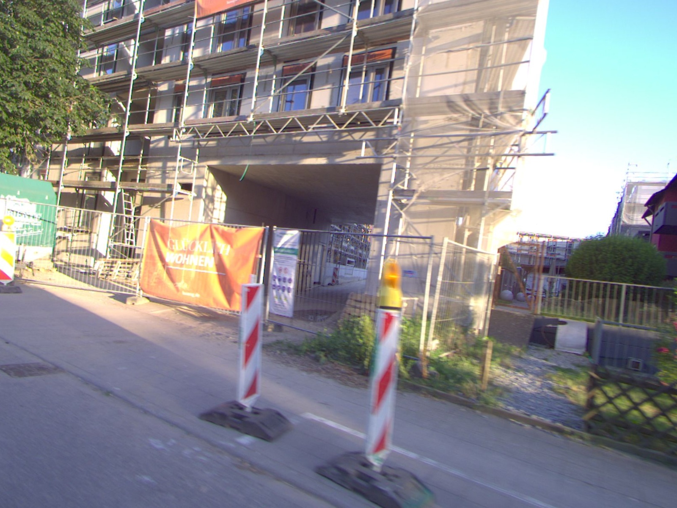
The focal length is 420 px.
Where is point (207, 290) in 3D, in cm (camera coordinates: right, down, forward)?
(-279, 75, 881)

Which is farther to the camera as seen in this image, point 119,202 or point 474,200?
point 119,202

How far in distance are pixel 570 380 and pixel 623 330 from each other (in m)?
4.59

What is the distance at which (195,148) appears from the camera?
14277 mm

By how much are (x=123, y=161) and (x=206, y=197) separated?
5.12 meters

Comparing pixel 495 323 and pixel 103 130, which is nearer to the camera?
pixel 495 323

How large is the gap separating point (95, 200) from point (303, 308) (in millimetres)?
10668

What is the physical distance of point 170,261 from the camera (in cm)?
928

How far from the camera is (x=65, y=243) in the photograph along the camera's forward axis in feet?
61.5

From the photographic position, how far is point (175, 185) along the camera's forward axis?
13.6 m

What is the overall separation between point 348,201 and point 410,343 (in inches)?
452

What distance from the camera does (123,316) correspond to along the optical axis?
319 inches

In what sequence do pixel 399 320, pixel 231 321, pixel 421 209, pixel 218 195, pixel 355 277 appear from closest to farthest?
pixel 399 320
pixel 231 321
pixel 421 209
pixel 218 195
pixel 355 277

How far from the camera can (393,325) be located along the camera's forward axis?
10.4 ft

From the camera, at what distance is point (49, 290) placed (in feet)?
32.8

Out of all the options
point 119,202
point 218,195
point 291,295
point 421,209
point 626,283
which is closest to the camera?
point 291,295

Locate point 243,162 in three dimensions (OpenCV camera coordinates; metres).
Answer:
(-3.05, -2.82, 13.49)

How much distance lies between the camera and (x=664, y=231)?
85.3ft

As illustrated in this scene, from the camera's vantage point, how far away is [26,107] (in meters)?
12.2

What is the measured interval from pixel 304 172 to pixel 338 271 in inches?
615

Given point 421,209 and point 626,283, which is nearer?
point 421,209

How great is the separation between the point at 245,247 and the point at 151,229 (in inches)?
109

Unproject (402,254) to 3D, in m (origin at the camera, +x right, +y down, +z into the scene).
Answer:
(1.57, 0.01, 10.33)
